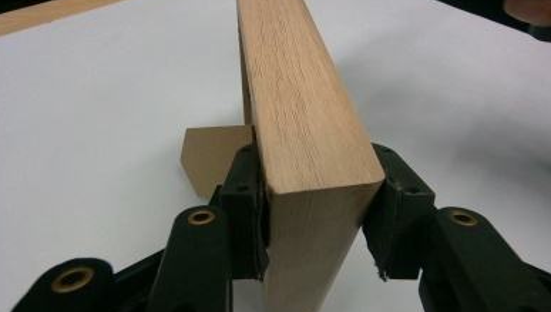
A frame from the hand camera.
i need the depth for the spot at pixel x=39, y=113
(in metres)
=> 0.246 metres or so.
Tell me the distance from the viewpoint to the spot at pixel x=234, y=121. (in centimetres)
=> Depth: 25.0 centimetres.
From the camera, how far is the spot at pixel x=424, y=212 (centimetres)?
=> Roughly 6.1 centimetres.
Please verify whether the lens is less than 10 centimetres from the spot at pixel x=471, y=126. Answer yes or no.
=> No.
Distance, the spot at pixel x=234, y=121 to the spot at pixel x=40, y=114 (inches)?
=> Approximately 5.9 inches.
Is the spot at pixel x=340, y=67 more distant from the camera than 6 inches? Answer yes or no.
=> Yes.
